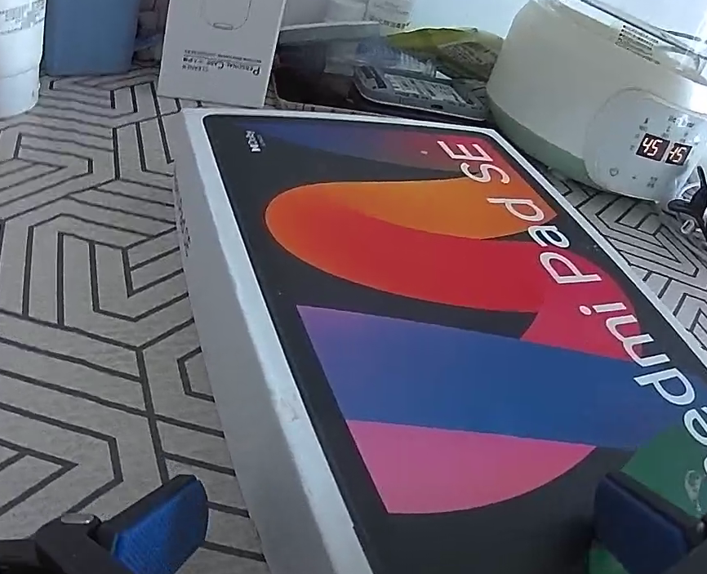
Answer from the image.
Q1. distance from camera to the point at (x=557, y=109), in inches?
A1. Approx. 15.2 in.

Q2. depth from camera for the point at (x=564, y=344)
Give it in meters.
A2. Approx. 0.200 m.

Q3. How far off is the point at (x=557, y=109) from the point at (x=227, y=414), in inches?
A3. Approx. 12.2 in.

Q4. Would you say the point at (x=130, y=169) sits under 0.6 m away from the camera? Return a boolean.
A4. True

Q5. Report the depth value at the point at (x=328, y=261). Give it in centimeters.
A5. Approx. 20.3 cm.

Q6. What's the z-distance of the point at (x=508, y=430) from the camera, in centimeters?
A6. Approx. 16.3 cm.

